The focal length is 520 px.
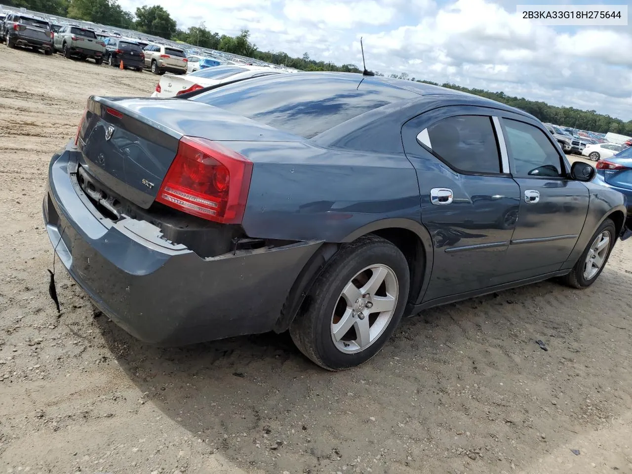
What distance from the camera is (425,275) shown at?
3123mm

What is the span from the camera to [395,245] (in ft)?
9.70

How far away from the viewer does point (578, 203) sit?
4227mm

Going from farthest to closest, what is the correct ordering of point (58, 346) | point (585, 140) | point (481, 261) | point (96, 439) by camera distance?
1. point (585, 140)
2. point (481, 261)
3. point (58, 346)
4. point (96, 439)

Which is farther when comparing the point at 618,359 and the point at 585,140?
the point at 585,140

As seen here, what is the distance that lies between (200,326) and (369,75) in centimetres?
238

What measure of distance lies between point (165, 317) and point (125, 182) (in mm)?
690

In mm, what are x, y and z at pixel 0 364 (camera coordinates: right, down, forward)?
(-1515, 610, 2504)

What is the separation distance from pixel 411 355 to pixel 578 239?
2139 mm

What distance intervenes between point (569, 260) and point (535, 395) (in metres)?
1.86

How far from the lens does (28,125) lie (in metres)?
8.57

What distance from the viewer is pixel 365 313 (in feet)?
9.48

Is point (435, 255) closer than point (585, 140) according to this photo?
Yes

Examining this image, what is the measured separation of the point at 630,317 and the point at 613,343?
0.82 m

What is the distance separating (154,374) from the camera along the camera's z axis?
264 cm

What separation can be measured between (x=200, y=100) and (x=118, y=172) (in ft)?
3.60

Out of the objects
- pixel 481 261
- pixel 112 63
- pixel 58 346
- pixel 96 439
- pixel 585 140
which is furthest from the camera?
pixel 585 140

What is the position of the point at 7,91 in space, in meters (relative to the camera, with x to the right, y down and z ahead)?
(-6.72, -3.17, 11.35)

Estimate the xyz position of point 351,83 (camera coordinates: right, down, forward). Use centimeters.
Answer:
(23, -101, 345)

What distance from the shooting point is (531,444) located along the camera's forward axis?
8.77 ft

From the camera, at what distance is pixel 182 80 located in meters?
9.64

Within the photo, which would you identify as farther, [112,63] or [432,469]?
[112,63]

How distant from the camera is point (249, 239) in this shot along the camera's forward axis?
2.26 m
